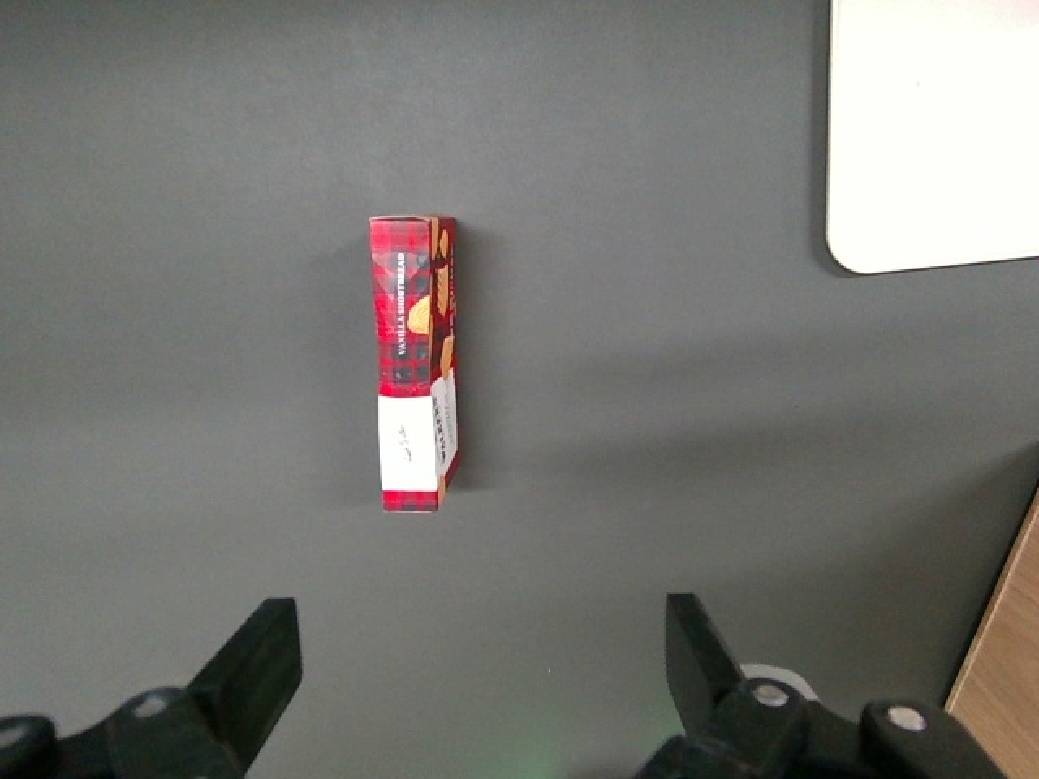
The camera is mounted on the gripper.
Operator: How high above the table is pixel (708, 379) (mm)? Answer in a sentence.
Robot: Its height is 0 millimeters.
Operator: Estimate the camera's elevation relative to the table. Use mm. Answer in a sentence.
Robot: The camera is at 527 millimeters.
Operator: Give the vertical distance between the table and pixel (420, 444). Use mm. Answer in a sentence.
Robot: Its height is 101 millimeters.
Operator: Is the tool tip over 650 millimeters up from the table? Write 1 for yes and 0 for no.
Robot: 0
